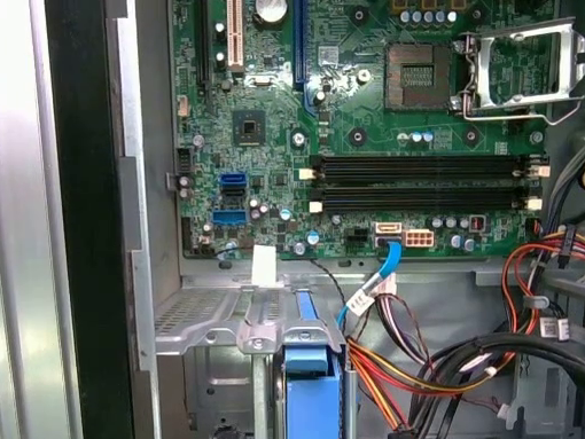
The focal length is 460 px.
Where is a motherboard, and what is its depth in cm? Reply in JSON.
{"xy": [326, 140], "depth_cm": 29.4}
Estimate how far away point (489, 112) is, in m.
0.292
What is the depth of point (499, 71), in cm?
28.7
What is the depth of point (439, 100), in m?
0.291
